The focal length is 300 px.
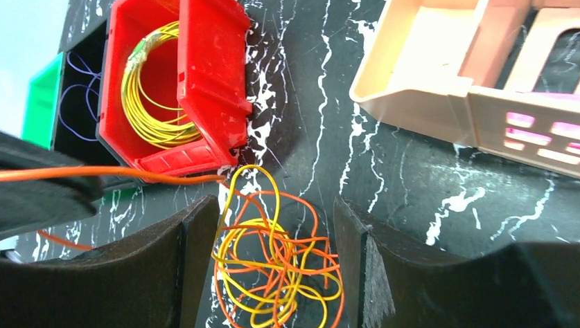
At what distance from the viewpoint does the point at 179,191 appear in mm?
321

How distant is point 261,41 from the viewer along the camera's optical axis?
28.7 cm

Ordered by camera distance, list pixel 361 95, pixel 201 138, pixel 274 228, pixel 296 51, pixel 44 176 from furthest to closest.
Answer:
pixel 201 138
pixel 296 51
pixel 274 228
pixel 361 95
pixel 44 176

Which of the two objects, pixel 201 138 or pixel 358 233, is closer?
pixel 358 233

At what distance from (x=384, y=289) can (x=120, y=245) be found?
0.071m

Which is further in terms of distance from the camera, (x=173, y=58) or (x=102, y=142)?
(x=173, y=58)

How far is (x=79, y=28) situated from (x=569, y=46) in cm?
73.5

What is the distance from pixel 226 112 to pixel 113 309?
20.2 cm

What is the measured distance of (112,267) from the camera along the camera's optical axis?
60mm

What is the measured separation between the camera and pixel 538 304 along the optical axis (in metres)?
0.033

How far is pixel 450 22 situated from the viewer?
0.620 ft

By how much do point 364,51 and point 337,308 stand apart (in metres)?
0.185

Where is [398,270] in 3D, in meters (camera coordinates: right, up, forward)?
(0.023, -0.023, 0.064)

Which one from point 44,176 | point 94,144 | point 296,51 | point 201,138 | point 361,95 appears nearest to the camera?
point 44,176

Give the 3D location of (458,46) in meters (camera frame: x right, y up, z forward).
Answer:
(0.104, 0.073, 0.184)

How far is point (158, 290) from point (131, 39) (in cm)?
29.6

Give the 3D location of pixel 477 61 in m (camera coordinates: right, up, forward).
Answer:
(0.075, 0.041, 0.120)

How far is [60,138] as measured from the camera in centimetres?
33.9

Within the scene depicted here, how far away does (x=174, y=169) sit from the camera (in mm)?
275

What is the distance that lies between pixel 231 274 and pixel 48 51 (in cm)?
69.8

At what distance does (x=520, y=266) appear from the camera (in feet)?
0.116

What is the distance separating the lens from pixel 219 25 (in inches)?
10.06
